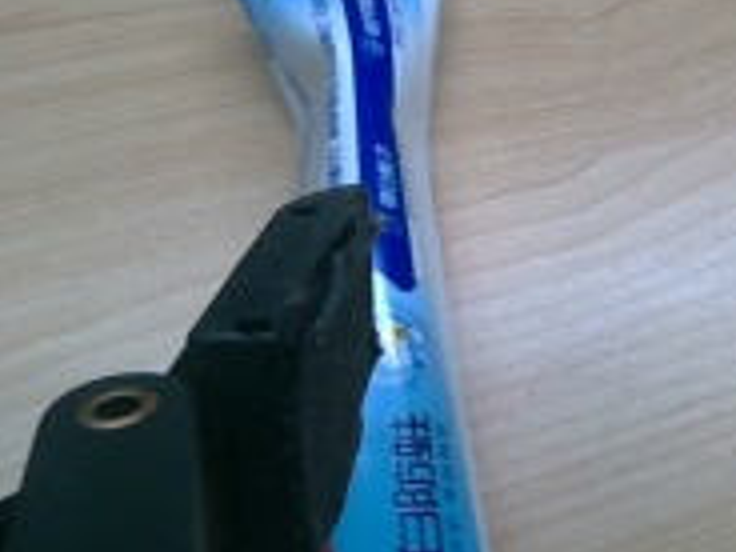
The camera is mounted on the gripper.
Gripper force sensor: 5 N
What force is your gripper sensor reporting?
The gripper force sensor reports 5 N.

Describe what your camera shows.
A black gripper finger reaches over a blue and white toothpaste tube with Chinese writing, lying on a light wood-grain surface.

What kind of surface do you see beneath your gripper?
It is a light surface with a wood-grain look.

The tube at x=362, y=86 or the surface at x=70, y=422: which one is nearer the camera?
surface at x=70, y=422

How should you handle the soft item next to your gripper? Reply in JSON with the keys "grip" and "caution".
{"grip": "close gently across its narrow sides", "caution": "avoid squeezing hard, as the contents could be pushed out"}

